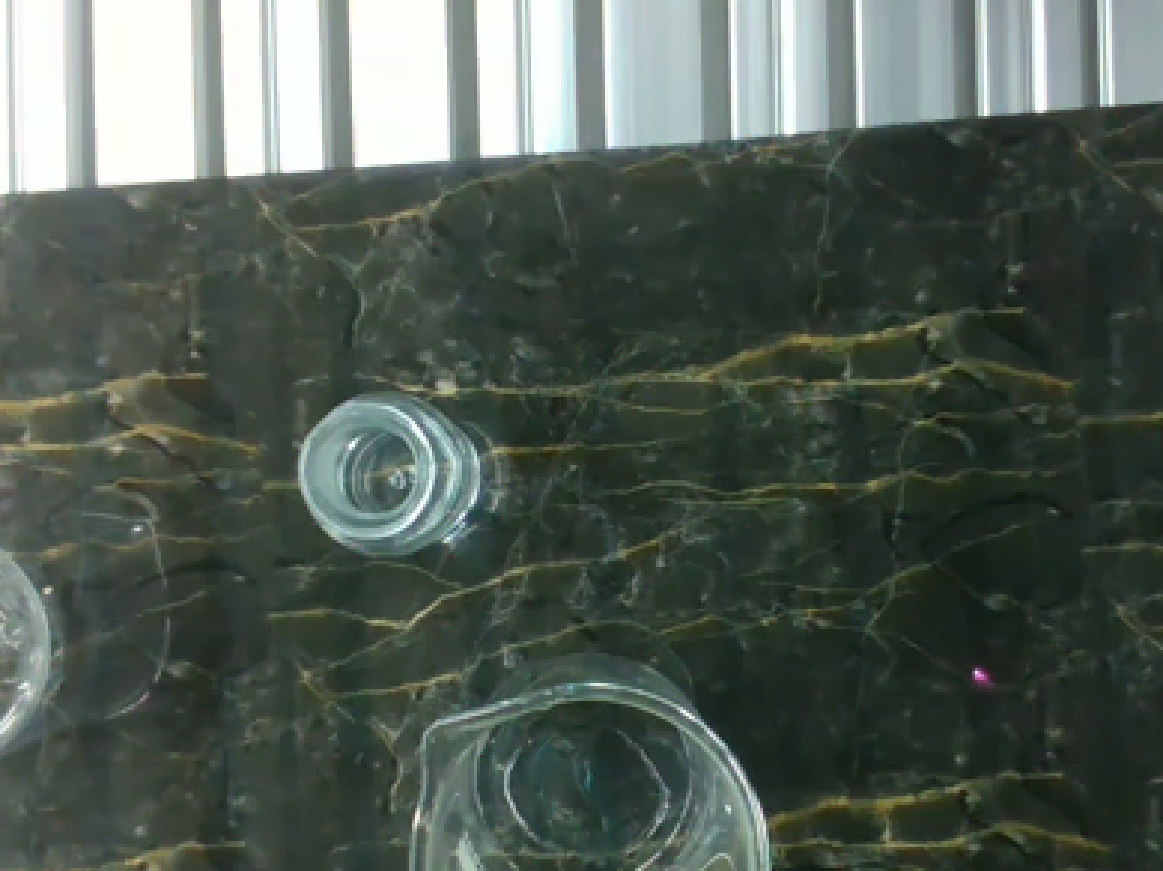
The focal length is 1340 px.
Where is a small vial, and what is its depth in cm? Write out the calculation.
Location: (386, 460)
Edge pixels: (354, 546), (425, 404)
Size in the image = √((425 - 354)² + (546 - 404)²) = 159 px
True size ≈ 4.4 cm
Depth = focal length · true size / size in the image = 1340 · 4.4 / 159 = 37.1 cm
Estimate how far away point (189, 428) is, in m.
0.419
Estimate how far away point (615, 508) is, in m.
0.421
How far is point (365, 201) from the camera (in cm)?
42.0
